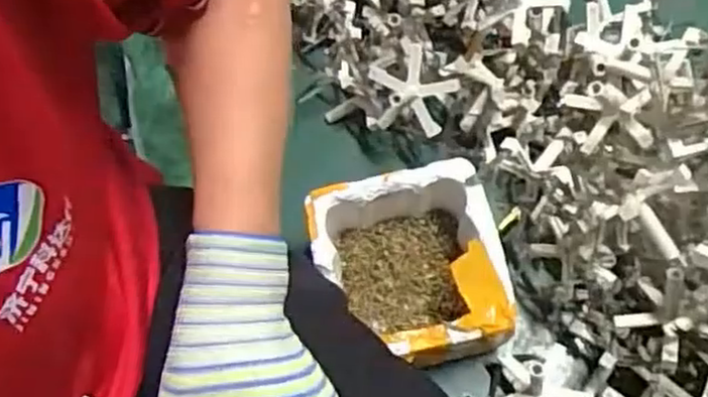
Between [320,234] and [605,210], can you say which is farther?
[320,234]

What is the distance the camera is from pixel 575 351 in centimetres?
83.3

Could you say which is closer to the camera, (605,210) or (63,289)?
(63,289)

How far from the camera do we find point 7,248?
27.7 cm

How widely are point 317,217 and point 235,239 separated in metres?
0.417

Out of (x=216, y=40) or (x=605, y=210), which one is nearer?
(x=216, y=40)

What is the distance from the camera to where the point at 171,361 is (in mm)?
357

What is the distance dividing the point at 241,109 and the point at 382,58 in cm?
58.0

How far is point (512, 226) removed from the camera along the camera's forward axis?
0.888 metres

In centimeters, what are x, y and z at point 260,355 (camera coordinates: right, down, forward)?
(-4.6, 7.7, 35.7)

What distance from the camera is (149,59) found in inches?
31.40

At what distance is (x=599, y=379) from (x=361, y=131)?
0.427 metres

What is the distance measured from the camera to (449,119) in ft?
3.000

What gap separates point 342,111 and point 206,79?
0.587m

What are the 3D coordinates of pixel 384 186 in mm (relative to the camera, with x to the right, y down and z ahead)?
(34, -13, 798)

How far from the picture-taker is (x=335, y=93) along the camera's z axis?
99.1cm

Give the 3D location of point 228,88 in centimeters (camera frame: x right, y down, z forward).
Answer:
(-6.7, -5.9, 38.6)

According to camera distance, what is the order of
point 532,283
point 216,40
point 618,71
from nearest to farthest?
point 216,40
point 618,71
point 532,283

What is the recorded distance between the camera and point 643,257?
0.781 m

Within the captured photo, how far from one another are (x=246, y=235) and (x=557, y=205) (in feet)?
1.568

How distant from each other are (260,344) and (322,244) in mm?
419

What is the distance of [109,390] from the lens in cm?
42.3

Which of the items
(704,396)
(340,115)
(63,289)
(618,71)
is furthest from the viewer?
(340,115)
